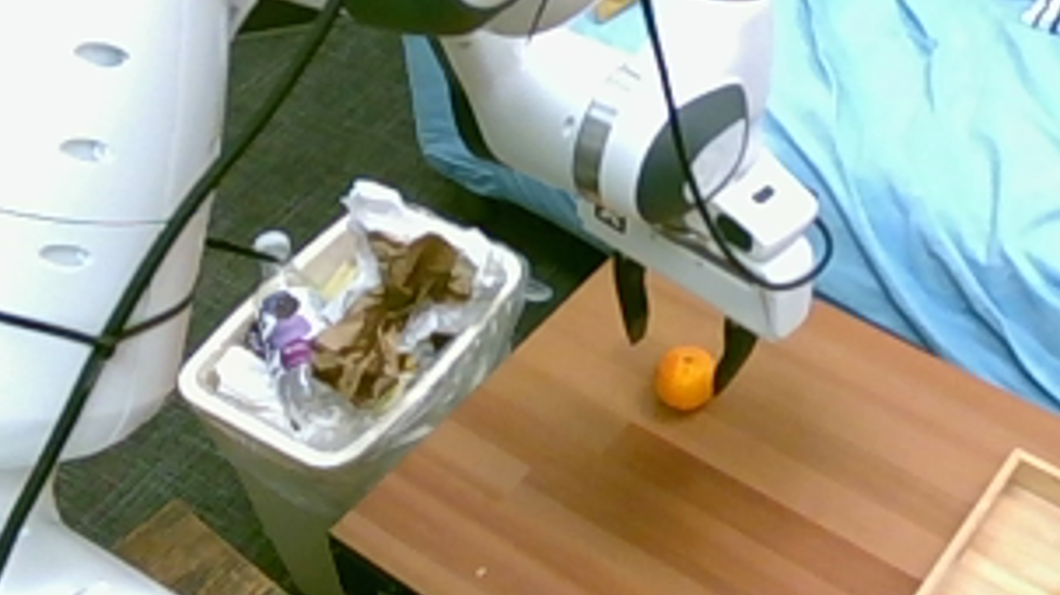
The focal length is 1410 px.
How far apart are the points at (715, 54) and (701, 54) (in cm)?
1.0
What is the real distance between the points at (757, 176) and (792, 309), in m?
0.099
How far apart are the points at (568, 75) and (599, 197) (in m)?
0.078
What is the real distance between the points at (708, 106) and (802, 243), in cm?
17.0
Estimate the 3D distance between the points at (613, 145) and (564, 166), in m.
0.039
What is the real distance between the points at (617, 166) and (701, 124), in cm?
5.7
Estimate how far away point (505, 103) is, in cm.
87.7
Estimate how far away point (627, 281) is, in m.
1.118
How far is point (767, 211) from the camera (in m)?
0.970
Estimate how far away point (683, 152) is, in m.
0.850
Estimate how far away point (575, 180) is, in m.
0.882
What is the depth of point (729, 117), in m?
0.872
